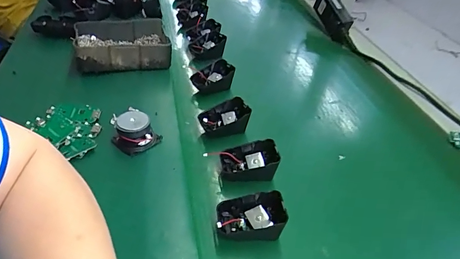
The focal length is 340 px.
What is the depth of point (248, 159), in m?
0.406
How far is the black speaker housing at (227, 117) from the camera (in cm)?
48.8
